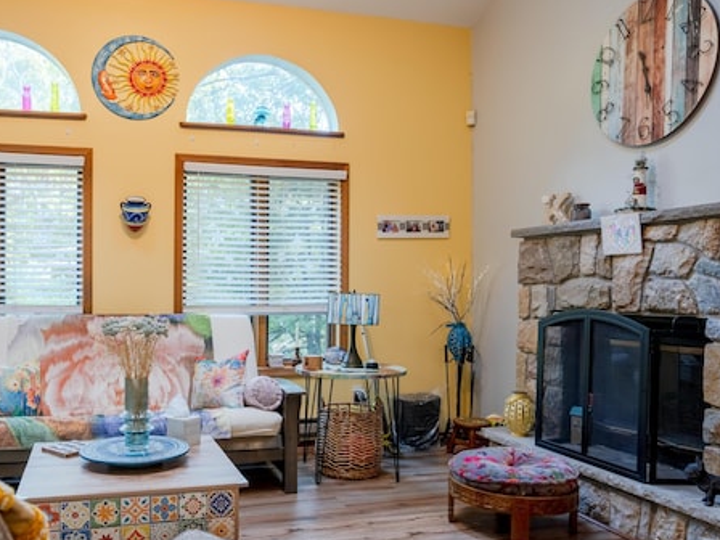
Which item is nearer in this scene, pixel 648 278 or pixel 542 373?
pixel 648 278

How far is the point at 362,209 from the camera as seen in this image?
520 cm

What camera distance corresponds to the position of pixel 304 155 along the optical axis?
507 centimetres

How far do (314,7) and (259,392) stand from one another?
2.92 meters

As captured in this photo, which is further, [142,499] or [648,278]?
[648,278]

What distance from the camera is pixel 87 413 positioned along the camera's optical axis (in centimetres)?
381

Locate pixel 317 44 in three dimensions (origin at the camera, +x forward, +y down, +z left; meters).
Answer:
(5.11, -1.72, 0.33)

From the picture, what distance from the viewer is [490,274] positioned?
17.1 feet

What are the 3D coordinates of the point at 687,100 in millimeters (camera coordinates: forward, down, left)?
(3518, -862, -1656)

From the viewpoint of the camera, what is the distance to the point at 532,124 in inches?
188

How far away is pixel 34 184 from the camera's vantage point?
448cm

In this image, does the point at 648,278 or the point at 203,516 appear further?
the point at 648,278

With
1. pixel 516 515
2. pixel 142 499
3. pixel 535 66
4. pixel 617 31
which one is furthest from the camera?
pixel 535 66

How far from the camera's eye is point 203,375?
415 cm

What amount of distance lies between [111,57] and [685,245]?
3764 millimetres

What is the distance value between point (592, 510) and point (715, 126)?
2.03 metres

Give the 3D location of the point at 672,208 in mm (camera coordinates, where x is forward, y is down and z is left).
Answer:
(3572, -320, -1605)

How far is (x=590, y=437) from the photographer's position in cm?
370

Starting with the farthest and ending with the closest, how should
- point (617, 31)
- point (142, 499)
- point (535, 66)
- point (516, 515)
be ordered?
point (535, 66), point (617, 31), point (516, 515), point (142, 499)

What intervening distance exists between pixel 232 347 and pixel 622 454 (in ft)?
7.72

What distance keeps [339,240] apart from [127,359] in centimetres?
256

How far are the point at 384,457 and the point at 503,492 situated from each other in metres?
1.60

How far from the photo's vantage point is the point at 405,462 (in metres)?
4.65
